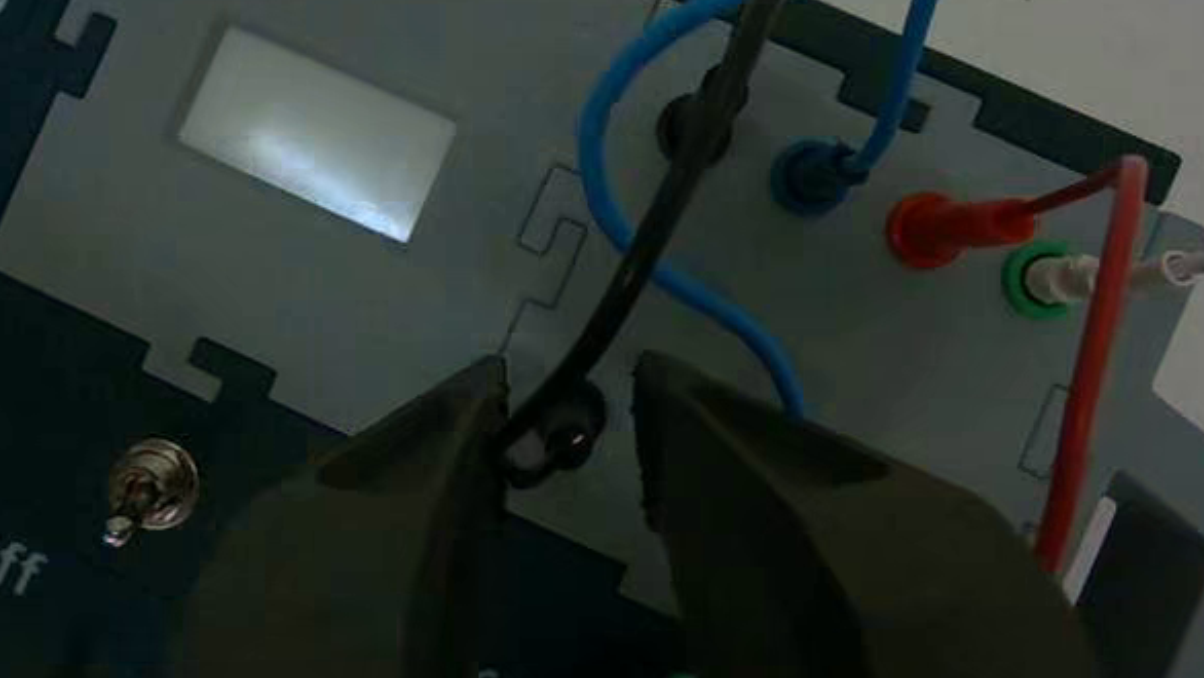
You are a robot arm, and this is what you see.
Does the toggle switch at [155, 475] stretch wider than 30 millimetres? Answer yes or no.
no
